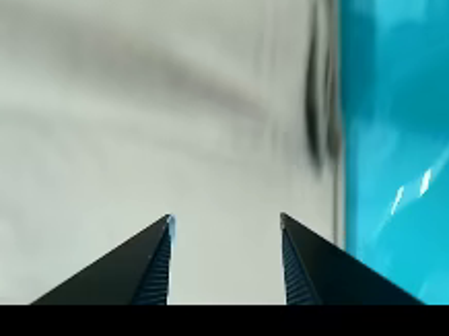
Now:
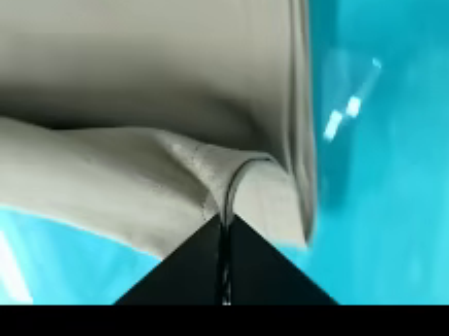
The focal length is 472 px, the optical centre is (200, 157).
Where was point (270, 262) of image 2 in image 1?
on the gripper
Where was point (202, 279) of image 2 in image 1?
on the gripper
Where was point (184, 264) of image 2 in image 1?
on the gripper
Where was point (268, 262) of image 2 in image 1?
on the gripper
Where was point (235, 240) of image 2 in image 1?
on the gripper
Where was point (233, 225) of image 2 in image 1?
on the gripper
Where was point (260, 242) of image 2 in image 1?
on the gripper
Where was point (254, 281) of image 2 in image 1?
on the gripper
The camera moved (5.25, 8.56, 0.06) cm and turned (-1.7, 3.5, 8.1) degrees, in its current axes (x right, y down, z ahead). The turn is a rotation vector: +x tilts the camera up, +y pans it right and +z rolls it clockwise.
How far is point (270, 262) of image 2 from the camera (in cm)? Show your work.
In image 1: it moves with the camera, so can't triangulate
Depth by eye ≈ 12.7 cm
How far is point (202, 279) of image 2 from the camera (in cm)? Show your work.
In image 1: it moves with the camera, so can't triangulate
Depth by eye ≈ 11.6 cm
